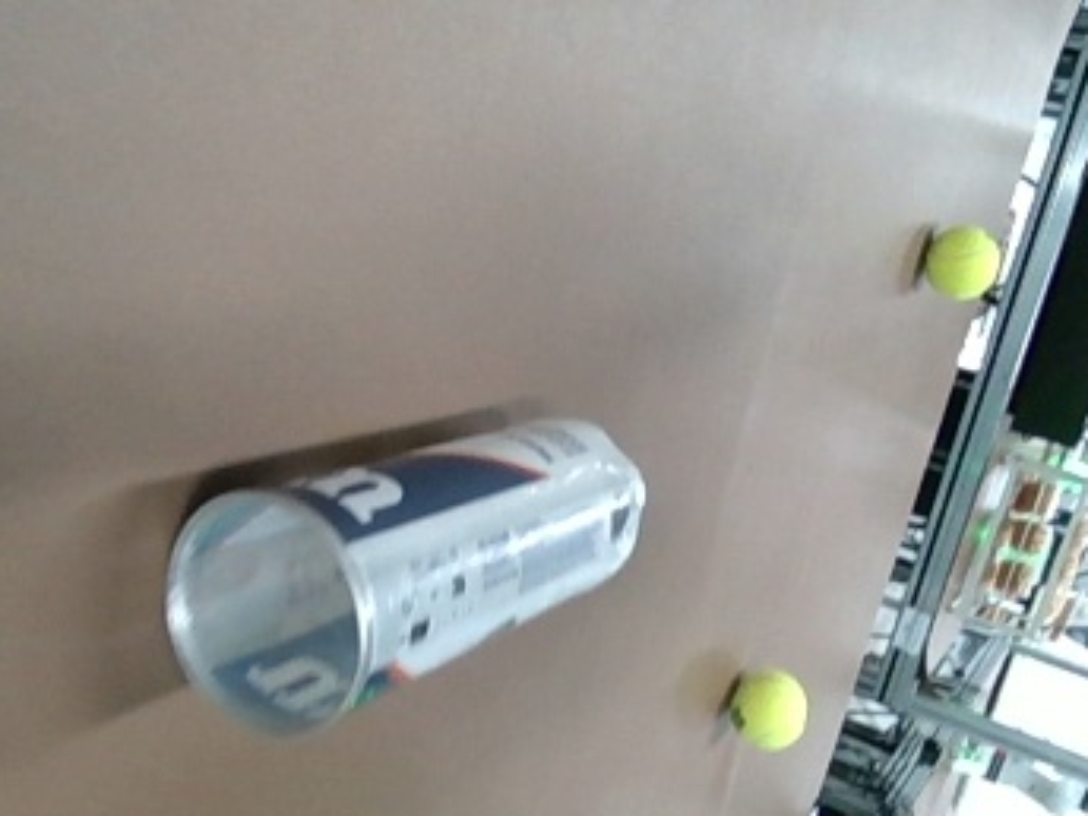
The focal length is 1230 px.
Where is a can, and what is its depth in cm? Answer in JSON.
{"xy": [324, 589], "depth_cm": 36.2}
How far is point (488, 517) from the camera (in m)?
0.418
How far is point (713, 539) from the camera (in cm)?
86.6
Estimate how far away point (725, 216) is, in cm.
68.1
